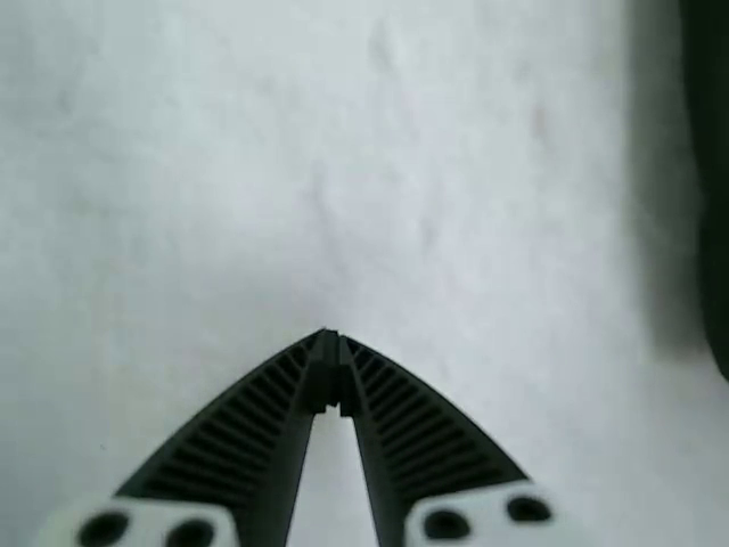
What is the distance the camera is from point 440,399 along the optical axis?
4.00 inches

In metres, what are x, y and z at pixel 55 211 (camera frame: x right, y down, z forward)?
(-0.083, -0.017, 0.140)

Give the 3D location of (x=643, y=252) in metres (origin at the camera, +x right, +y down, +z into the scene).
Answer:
(0.069, -0.005, 0.127)

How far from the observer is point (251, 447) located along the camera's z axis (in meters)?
0.090

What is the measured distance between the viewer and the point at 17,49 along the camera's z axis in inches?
5.45

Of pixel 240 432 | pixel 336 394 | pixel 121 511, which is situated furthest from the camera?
pixel 336 394

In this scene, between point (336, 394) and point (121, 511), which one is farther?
point (336, 394)

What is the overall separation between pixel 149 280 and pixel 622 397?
0.412 feet

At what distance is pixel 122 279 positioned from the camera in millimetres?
139

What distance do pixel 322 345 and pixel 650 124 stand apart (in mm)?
96

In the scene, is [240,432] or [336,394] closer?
[240,432]

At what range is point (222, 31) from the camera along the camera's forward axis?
0.438 ft

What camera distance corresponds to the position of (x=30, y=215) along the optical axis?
140 millimetres

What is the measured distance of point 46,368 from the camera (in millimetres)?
141

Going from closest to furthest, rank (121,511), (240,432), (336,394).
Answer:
(121,511), (240,432), (336,394)

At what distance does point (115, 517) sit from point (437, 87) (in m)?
0.113

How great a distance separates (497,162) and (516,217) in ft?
0.048

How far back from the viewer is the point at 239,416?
0.097 m

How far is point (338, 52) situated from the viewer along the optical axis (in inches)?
5.17

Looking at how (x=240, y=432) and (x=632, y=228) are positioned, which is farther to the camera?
(x=632, y=228)

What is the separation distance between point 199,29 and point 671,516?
173 mm

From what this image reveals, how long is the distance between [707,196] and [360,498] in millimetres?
115

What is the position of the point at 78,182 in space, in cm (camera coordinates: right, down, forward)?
(-7.7, -2.4, 13.9)
